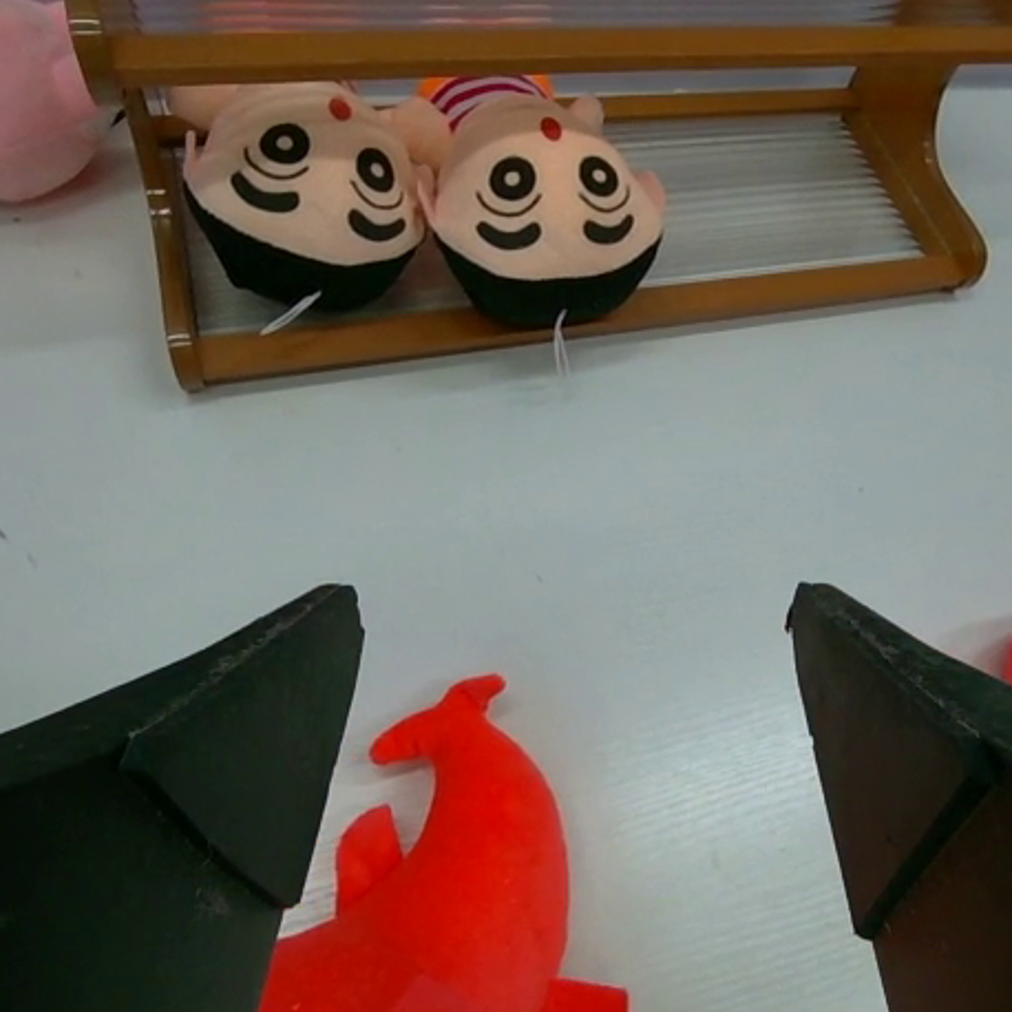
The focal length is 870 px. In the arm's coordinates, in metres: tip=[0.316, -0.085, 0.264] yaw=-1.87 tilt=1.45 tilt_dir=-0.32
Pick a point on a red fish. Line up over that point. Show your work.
Red fish: at (449, 931)
Spot straight below the gripper: (497, 833)
Offset right in the picture ≈ -0.015 m
Offset up in the picture ≈ -0.034 m
Picture right, in the arm's axes = (cos(yaw), sin(yaw)) = (cos(-1.87), sin(-1.87)) = (-0.295, -0.956)
Picture up, in the arm's axes = (-sin(yaw), cos(yaw)) = (0.956, -0.295)
Move = offset right × picture right + offset up × picture up = -0.015 × (-0.295, -0.956) + (-0.034) × (0.956, -0.295) = (-0.028, 0.024) m
Target = tip + move = (0.316, -0.085) + (-0.028, 0.024) = (0.288, -0.061) m
Distance to move = √((-0.028)² + 0.024²) = 0.037 m
Lined up to begin with (within 0.02 m)? 0.037 ≥ 0.02, so no
